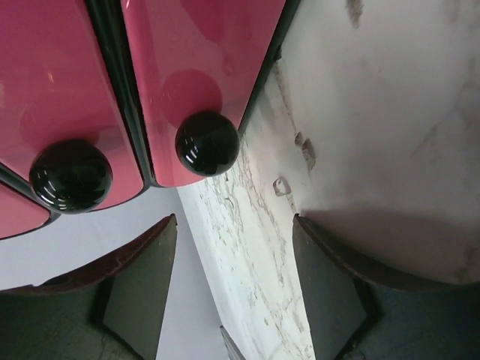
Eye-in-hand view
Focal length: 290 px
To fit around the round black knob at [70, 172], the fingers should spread 3 cm.
